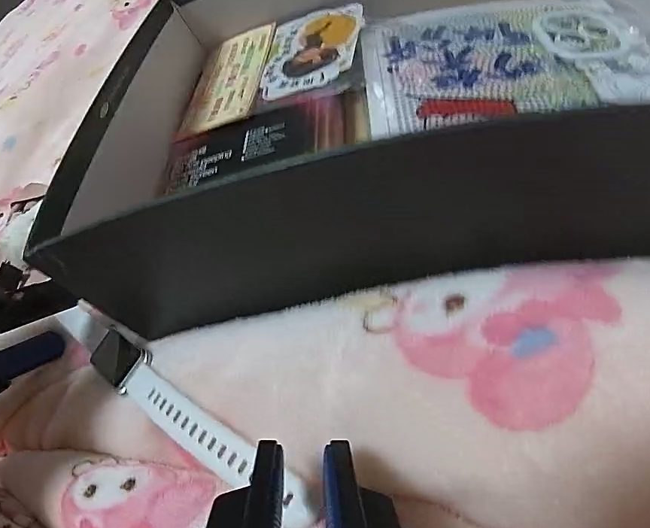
[INFO] the black shoebox located at column 444, row 247 depth from viewpoint: 14.0 cm.
[INFO] the spot at pixel column 273, row 369 z distance from camera: 14.9 cm.
[INFO] the white-strapped smartwatch located at column 188, row 420 depth estimate: 15.8 cm.
[INFO] farther one between the spot at pixel column 478, row 5 and the spot at pixel column 341, row 446: The spot at pixel column 478, row 5.
[INFO] 3D distance between the white-strapped smartwatch located at column 188, row 420 and the black shoebox located at column 444, row 247: 10.8 cm.
